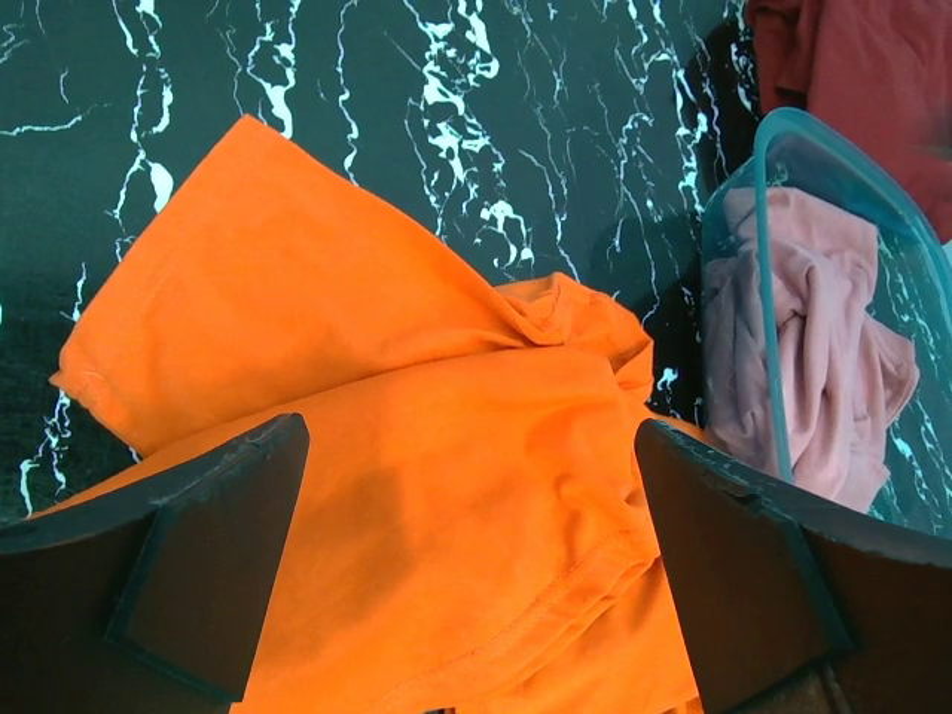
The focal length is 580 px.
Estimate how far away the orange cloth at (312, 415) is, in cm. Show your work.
Real size ≈ 24.9 cm
Edge pixels: (95, 415), (647, 415)
Apparent size = 647 − 95 = 552 px
Depth = focal length × real size / apparent size = 580 × 24.9 / 552 = 26.2 cm
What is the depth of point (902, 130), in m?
0.500
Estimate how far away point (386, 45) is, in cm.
34.1
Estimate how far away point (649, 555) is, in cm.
27.3
